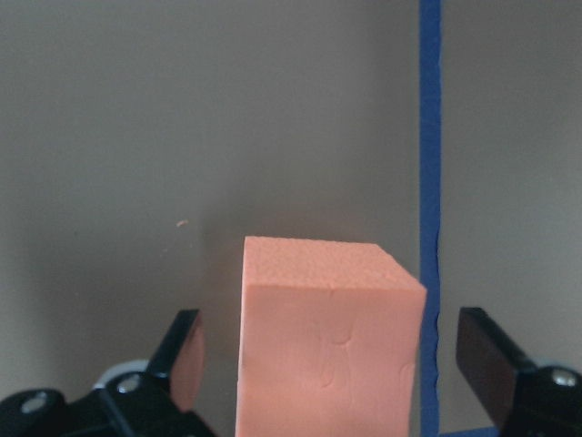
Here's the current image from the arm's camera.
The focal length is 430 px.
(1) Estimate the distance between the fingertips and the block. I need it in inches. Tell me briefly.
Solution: It measures 1.1 inches.
